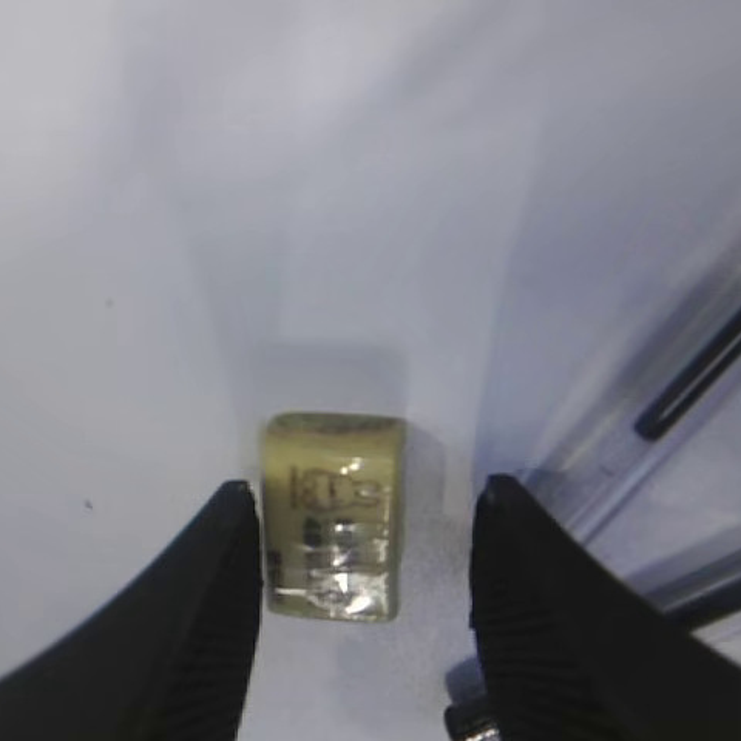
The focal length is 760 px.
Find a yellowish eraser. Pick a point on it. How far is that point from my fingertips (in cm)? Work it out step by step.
Where the fingertips would meet: at (360, 500), depth ≈ 12.1 cm
Yellowish eraser: at (331, 514), depth ≈ 11.8 cm
Ahead = object depth - fingertip depth = 11.8 - 12.1 = -0.3 cm
Right of the fingertips ≈ -0.5 cm
Down from the fingertips ≈ 0.2 cm
Total distance = √(ahead² + right² + down²) = √((-0.3)² + (-0.5)² + 0.2²) = 0.6 cm
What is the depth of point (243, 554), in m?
0.102
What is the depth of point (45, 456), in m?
0.136
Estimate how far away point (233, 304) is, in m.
0.120
